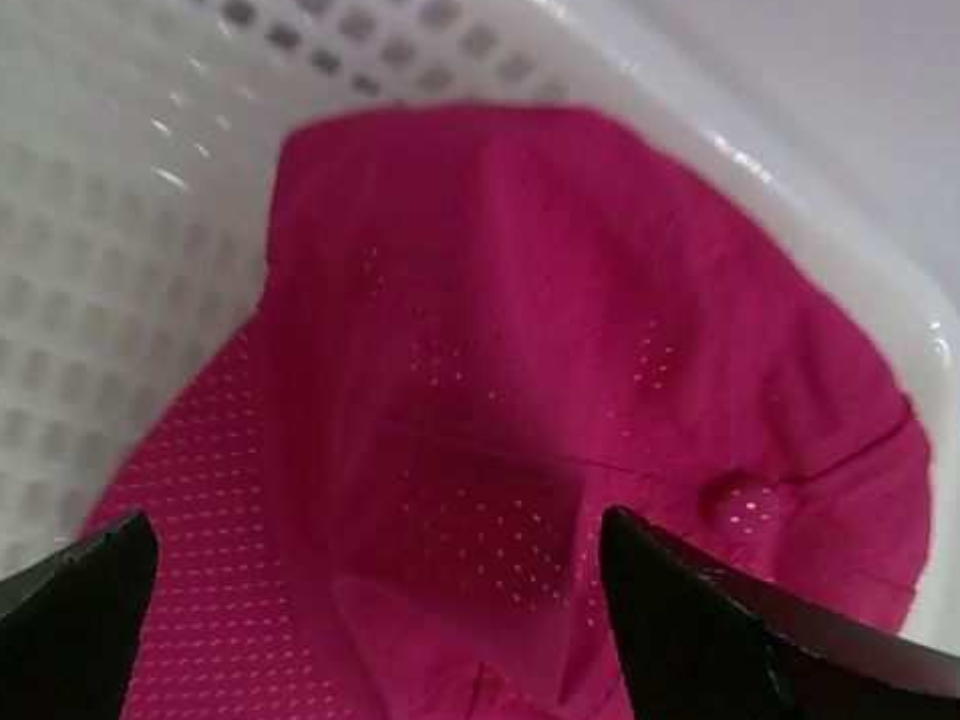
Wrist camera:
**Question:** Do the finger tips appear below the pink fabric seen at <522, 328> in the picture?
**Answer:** Yes.

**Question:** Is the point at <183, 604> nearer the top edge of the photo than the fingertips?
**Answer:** No.

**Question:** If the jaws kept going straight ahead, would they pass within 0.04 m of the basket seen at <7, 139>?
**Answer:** No

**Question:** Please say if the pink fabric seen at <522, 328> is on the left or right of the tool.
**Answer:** Right, as far as I can tell.

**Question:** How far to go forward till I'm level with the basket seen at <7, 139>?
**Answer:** It's 0.090 m.

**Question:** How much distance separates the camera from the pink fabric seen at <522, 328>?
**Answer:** I'd say 0.141 m.

